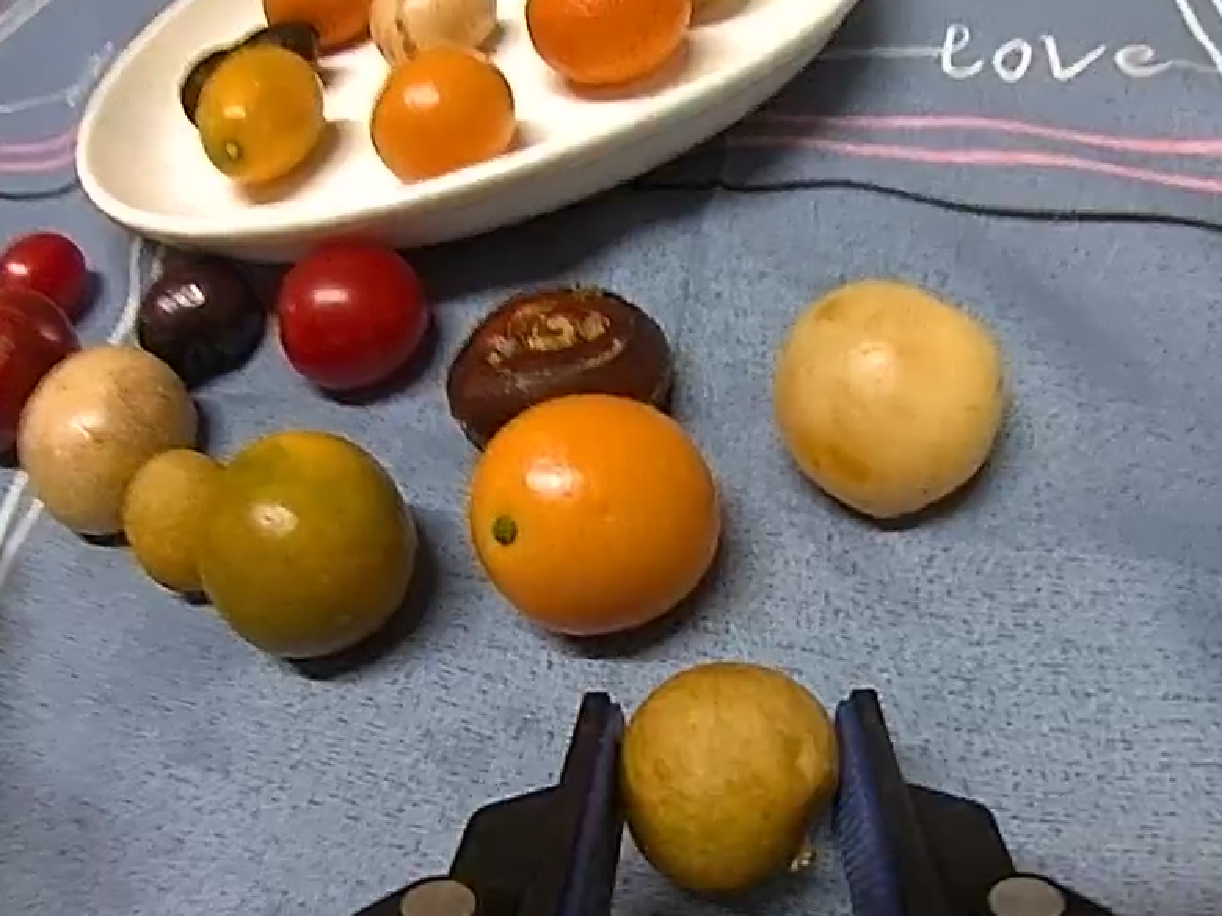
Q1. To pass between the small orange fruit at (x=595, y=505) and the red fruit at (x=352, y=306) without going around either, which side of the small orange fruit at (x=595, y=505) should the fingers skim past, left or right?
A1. Left.

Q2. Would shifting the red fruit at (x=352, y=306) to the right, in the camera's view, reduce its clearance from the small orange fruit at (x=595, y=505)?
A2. Yes.

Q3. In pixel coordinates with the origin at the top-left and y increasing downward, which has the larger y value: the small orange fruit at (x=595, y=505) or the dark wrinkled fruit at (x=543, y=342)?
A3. The small orange fruit.

